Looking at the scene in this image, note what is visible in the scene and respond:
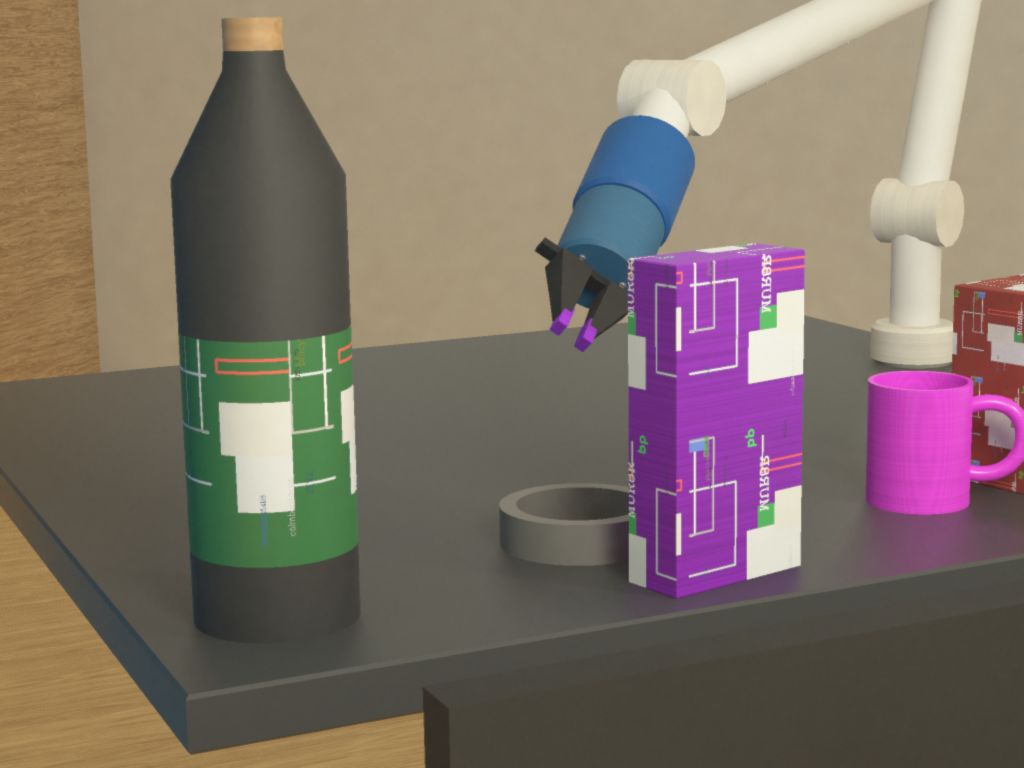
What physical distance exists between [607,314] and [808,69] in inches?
135.99

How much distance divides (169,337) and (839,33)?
3.993 metres

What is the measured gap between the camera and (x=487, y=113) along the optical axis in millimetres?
4864

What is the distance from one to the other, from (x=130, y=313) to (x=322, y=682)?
4.556 meters

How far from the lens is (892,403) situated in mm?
1158

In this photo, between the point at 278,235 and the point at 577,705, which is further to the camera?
the point at 278,235

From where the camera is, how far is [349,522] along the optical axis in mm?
963

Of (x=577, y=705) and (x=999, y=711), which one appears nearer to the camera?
(x=577, y=705)

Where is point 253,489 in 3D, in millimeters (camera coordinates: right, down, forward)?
(-129, 53, 930)

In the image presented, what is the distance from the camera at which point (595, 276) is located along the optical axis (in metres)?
1.273

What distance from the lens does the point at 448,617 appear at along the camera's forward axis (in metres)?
0.981

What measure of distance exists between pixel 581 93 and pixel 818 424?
3442 mm

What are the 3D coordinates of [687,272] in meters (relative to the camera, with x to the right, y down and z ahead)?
(0.092, -0.058, 0.973)

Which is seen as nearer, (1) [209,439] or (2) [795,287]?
(1) [209,439]

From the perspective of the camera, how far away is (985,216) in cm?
449.6

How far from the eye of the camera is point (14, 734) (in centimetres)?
284.2

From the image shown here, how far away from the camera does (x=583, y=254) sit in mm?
1269

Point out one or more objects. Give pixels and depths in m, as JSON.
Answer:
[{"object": "mug", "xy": [929, 441], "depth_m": 1.154}]
